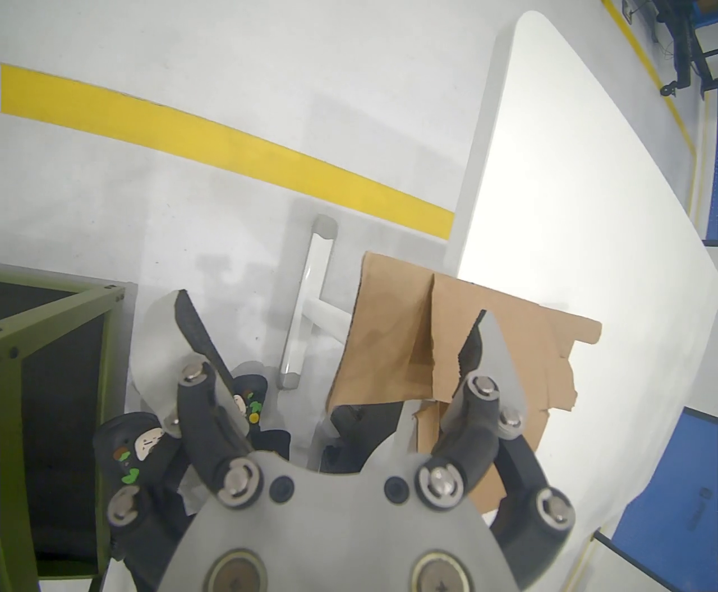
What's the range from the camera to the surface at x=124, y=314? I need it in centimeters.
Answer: 60.2
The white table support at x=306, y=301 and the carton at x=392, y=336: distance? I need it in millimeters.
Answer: 617
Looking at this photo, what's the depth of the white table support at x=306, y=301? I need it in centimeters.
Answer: 73.6
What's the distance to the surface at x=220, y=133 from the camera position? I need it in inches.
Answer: 24.5
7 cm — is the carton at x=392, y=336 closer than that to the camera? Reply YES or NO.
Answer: NO
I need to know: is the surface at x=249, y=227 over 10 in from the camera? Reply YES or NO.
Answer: YES
